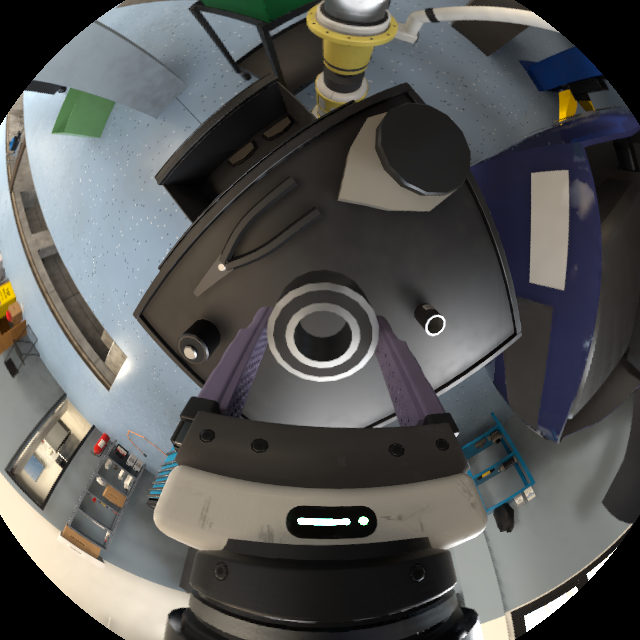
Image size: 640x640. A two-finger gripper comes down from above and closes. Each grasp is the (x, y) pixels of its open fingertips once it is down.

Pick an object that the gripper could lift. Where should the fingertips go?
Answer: [[412, 328], [438, 301]]

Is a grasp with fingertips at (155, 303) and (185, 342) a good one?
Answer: No

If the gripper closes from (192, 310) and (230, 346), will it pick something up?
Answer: No

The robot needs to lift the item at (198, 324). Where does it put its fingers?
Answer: [[182, 322], [219, 357]]

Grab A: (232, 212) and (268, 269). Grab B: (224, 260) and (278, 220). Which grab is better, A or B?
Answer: A

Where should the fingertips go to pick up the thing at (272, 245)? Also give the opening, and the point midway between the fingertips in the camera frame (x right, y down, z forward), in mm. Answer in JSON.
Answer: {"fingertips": [[227, 224], [264, 270]], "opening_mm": 70, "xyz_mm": [-86, -83, 240]}

